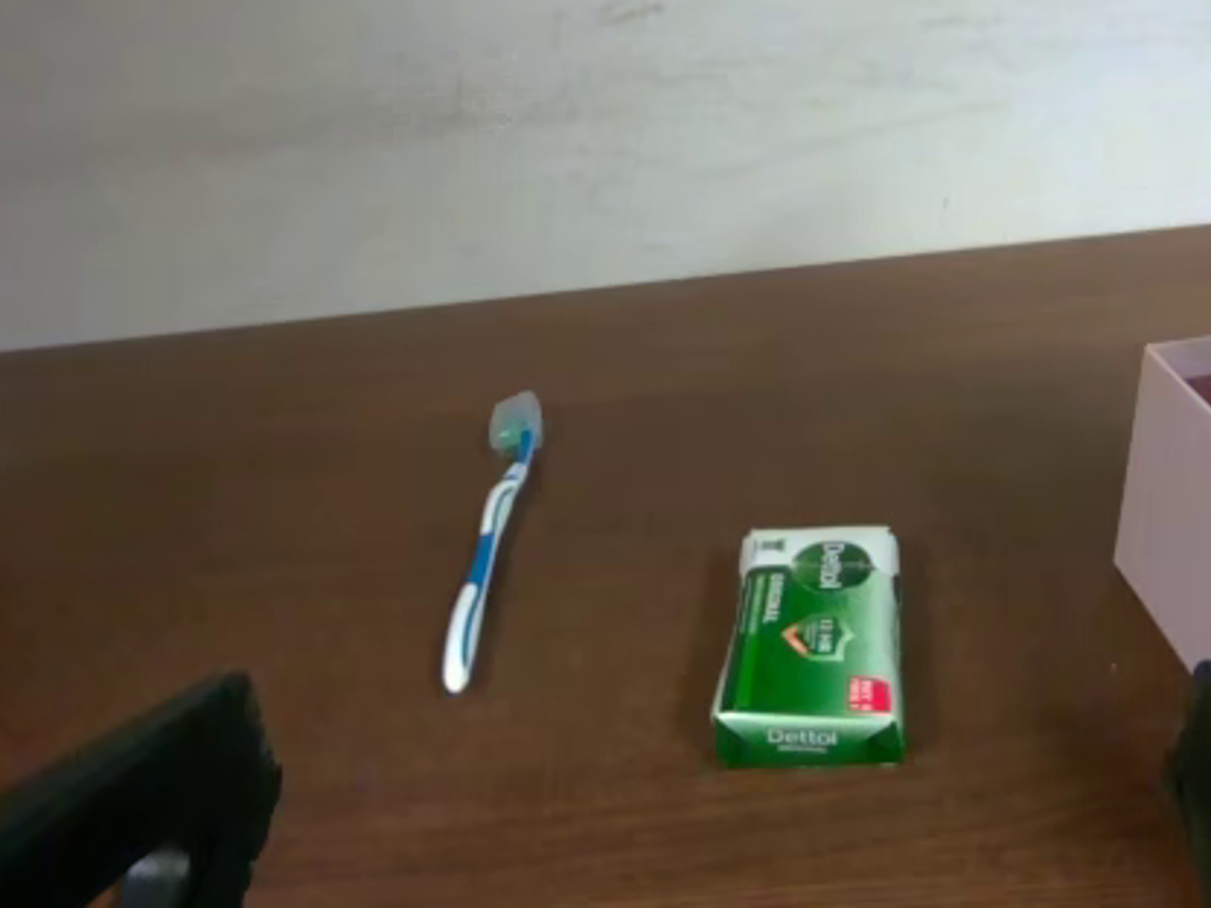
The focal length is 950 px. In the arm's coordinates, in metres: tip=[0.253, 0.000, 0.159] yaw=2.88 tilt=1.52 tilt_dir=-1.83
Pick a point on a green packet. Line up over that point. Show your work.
Green packet: pixel (807, 694)
Spot straight below the gripper: below the picture
Error right in the picture ≈ 0.009 m
Error up in the picture ≈ 0.134 m
Picture right, in the arm's axes = (cos(yaw), sin(yaw)) = (cos(2.88), sin(2.88)) = (-0.966, 0.259)
Picture up, in the arm's axes = (-sin(yaw), cos(yaw)) = (-0.259, -0.966)
Move = error right × picture right + error up × picture up = 0.009 × (-0.966, 0.259) + 0.134 × (-0.259, -0.966) = (-0.043, -0.127) m
Target = tip + move = (0.253, 0.000) + (-0.043, -0.127) = (0.210, -0.127) m
Length of the move = √((-0.043)² + (-0.127)²) = 0.134 m
Lined up already (within 0.02 m)? 0.134 ≥ 0.02, so no
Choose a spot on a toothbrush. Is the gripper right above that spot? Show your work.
Toothbrush: pixel (516, 429)
Spot straight below the gripper: below the picture
Error right in the picture ≈ -0.122 m
Error up in the picture ≈ 0.327 m
Picture right, in the arm's axes = (cos(yaw), sin(yaw)) = (cos(2.88), sin(2.88)) = (-0.966, 0.259)
Picture up, in the arm's axes = (-sin(yaw), cos(yaw)) = (-0.259, -0.966)
Move = error right × picture right + error up × picture up = -0.122 × (-0.966, 0.259) + 0.327 × (-0.259, -0.966) = (0.033, -0.347) m
Target = tip + move = (0.253, 0.000) + (0.033, -0.347) = (0.286, -0.347) m
Length of the move = √(0.033² + (-0.347)²) = 0.349 m
Lined up (within 0.02 m)? 0.349 ≥ 0.02, so no
